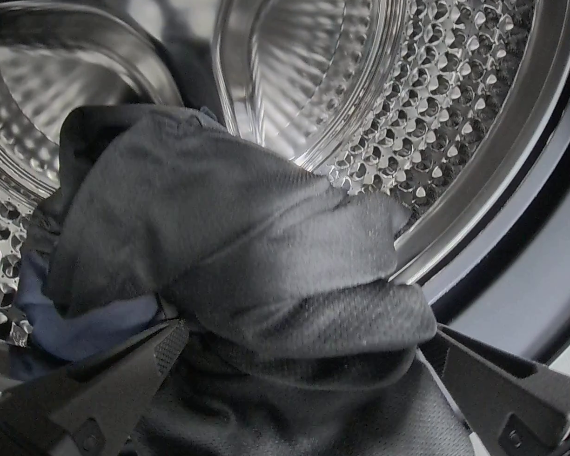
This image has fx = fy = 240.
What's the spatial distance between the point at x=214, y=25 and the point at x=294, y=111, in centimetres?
14.7 centimetres

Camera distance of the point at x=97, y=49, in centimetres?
13.2 centimetres

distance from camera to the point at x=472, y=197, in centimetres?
10.9 centimetres

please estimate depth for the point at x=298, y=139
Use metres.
0.307 metres

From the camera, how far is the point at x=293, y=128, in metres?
0.294 metres

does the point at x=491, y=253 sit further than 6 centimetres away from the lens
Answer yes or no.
yes

